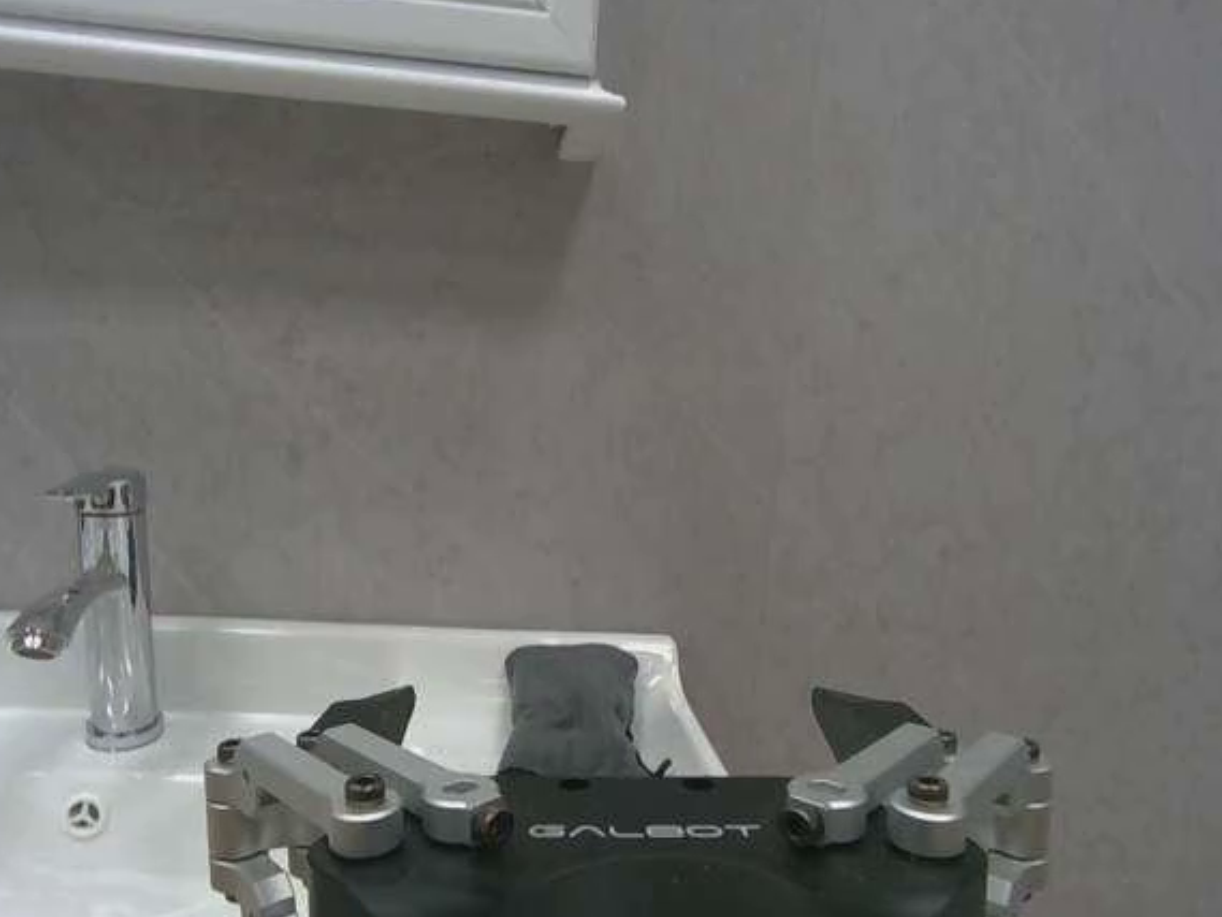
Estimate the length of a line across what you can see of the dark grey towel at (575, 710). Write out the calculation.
Actual size ≈ 8.1 cm
Opposite edges: (512, 710), (632, 710)
Apparent size = 632 - 512 = 120 px
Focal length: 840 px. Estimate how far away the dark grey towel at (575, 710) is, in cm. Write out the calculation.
Depth = focal length × actual size / apparent size = 840 × 8.1 / 120 = 56.7 cm
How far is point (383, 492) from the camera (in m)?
0.640
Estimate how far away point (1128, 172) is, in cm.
64.6
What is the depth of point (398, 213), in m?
0.603
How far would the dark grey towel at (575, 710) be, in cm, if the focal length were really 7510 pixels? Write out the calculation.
Depth = focal length × actual size / apparent size = 7510 × 8.1 / 120 = 506.9 cm
